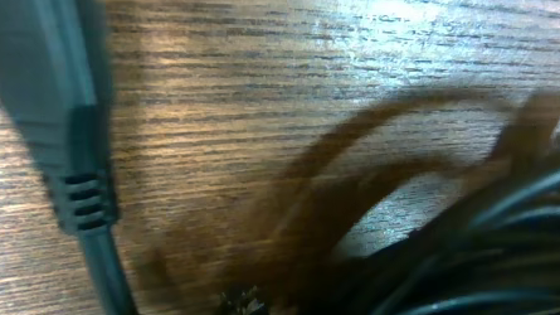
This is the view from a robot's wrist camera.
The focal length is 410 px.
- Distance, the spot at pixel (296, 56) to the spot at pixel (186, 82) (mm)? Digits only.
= 20
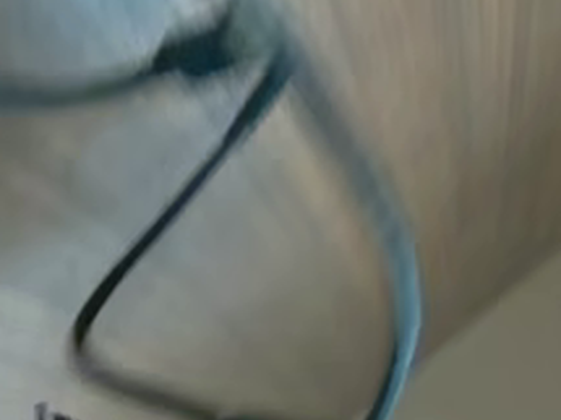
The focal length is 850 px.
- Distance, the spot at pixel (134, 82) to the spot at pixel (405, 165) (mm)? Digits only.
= 246
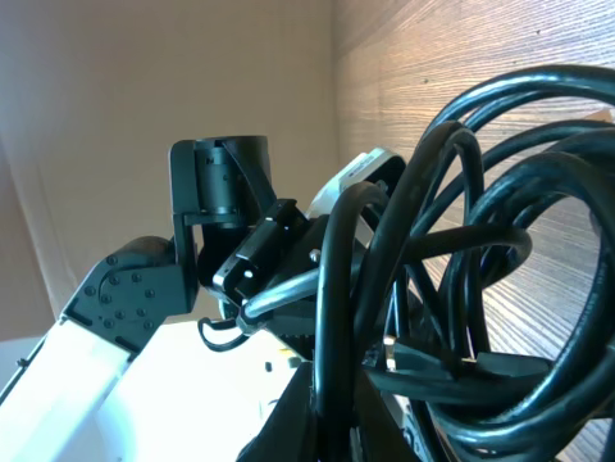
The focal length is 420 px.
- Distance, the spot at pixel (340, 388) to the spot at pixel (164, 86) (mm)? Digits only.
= 772
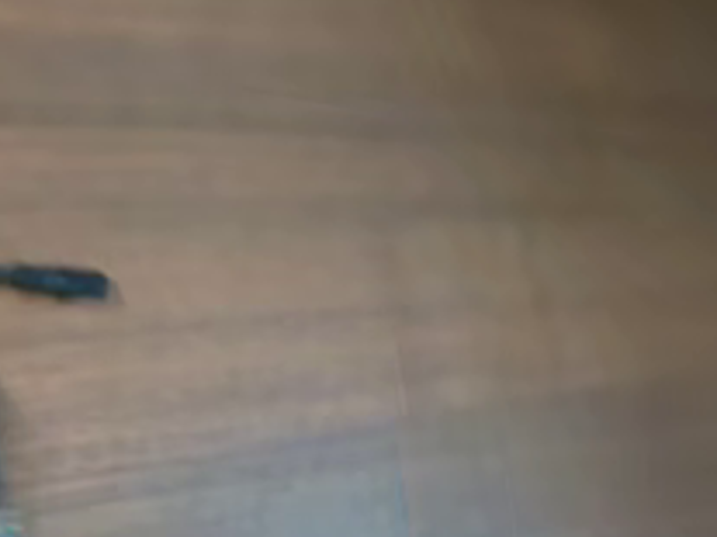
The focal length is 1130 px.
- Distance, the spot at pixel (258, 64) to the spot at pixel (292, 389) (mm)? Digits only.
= 174
